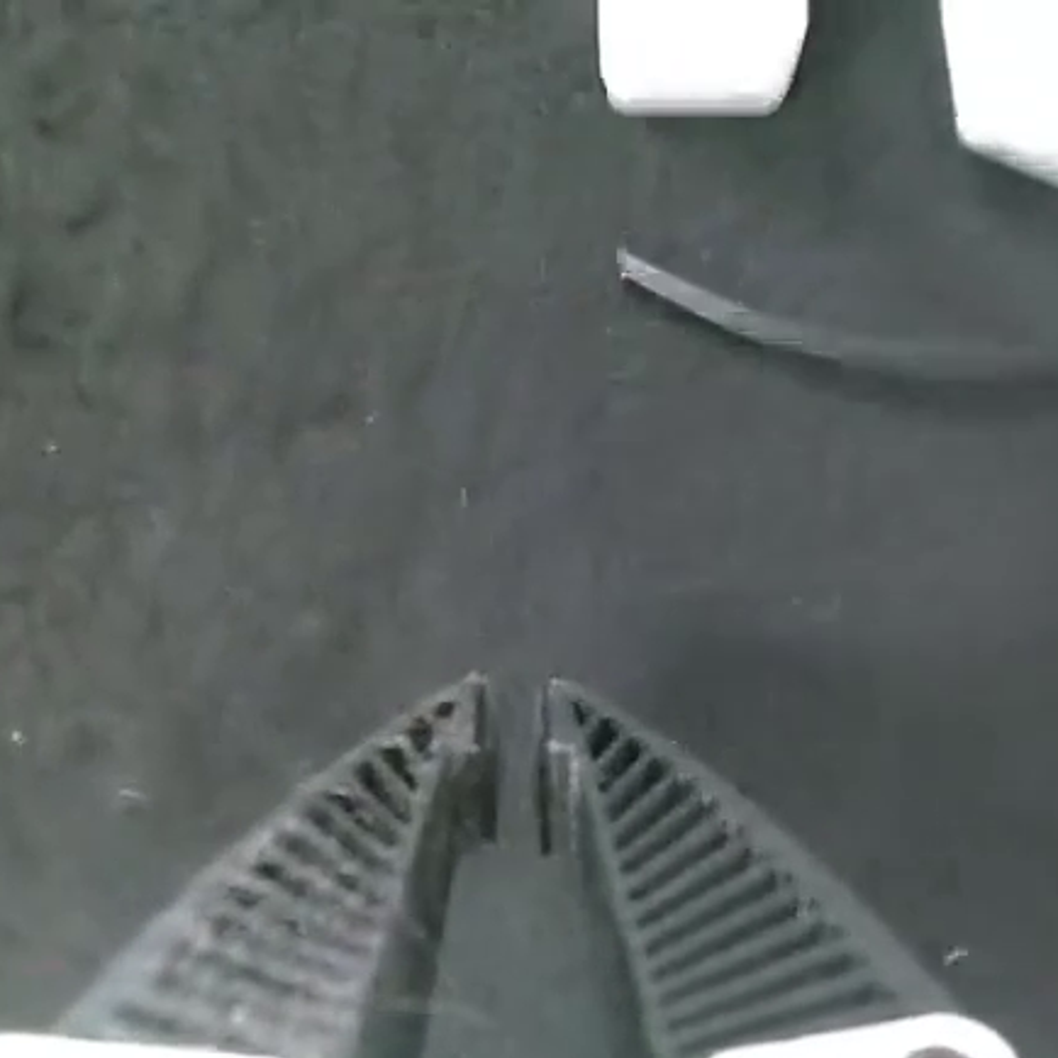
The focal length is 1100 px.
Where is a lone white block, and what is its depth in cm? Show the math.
Pixel: (700, 57)
Opposite edges: (600, 58), (798, 58)
Size in pixels = 798 − 600 = 198 px
True size ≈ 3.0 cm
Distance from the camera = focal length × true size / size in pixels = 1100 × 3.0 / 198 = 16.7 cm
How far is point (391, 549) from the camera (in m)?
0.16
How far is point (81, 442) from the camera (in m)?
0.16
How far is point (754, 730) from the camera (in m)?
0.15
